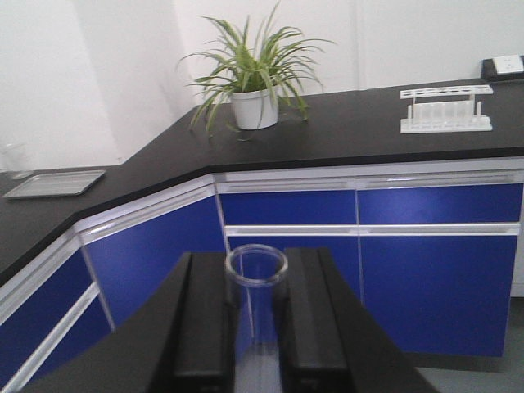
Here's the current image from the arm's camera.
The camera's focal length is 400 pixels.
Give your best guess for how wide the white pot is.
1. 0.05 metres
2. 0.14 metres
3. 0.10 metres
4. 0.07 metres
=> 2. 0.14 metres
